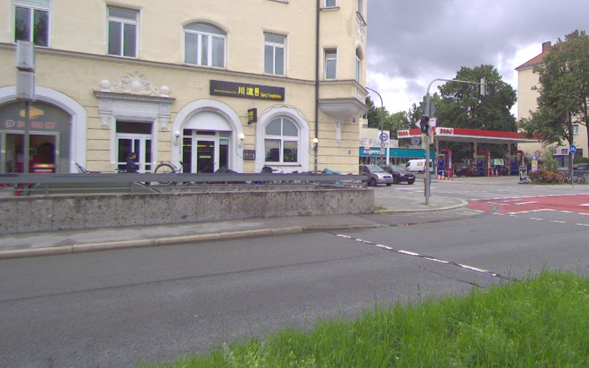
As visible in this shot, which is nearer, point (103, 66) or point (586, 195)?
point (103, 66)

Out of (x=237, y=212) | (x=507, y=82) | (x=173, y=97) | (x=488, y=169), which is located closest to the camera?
(x=237, y=212)

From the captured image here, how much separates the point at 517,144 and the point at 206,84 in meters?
59.7

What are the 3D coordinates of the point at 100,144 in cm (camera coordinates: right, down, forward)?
(-748, -152, 1748)

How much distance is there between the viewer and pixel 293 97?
2071 cm

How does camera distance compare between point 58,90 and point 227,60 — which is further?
point 227,60

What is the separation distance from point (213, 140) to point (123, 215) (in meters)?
10.1

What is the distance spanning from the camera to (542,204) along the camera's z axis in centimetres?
1476

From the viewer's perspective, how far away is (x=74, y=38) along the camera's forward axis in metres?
16.9

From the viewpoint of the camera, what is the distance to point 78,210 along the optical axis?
973 cm

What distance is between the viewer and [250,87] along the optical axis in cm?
1984

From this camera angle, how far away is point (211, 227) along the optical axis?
9652mm

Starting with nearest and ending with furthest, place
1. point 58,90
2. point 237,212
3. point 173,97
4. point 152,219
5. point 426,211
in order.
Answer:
1. point 152,219
2. point 237,212
3. point 426,211
4. point 58,90
5. point 173,97

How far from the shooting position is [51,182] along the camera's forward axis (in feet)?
32.3

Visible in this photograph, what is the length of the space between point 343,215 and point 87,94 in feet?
37.6

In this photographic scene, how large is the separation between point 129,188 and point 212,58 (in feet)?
35.7

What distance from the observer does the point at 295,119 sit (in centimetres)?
2091

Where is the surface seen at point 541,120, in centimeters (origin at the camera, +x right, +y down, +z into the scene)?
(2225, -546, 3587)

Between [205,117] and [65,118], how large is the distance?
5.24m

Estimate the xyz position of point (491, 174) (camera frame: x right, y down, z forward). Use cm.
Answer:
(2087, -90, 4313)

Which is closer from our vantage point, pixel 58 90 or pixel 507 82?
pixel 58 90

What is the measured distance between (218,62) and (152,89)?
3380 millimetres

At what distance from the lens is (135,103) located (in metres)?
17.9
